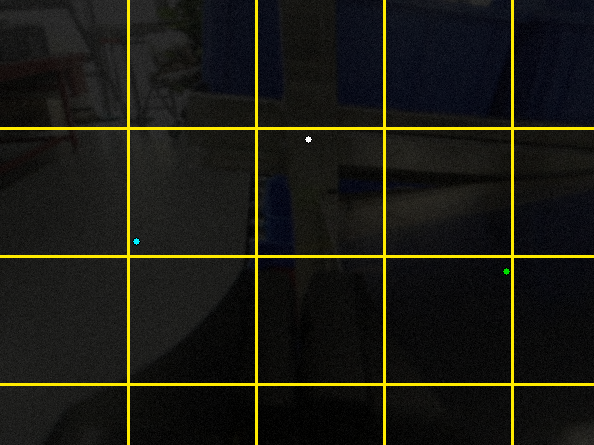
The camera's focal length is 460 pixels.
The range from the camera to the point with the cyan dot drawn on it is 83.0 inches.
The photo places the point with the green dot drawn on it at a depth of 14.9 inches.
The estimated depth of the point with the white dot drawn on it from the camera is 21.5 inches.
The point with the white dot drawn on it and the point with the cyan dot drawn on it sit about 68.4 inches from each other.
